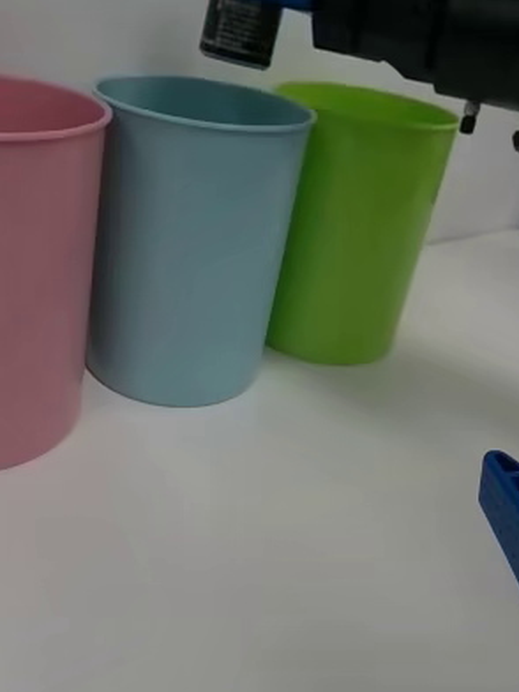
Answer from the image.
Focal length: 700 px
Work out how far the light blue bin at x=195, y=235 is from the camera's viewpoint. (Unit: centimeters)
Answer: ~44.1 cm
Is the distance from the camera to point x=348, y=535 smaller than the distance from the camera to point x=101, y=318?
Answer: yes
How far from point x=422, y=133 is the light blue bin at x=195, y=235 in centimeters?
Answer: ~19.2 cm
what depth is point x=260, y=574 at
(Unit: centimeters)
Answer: ~38.2 cm
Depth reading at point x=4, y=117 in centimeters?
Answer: ~45.8 cm
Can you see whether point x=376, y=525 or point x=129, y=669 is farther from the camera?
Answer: point x=376, y=525
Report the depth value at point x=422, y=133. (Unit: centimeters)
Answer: ~50.1 cm
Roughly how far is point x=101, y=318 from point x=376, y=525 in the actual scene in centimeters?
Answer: ~23.3 cm
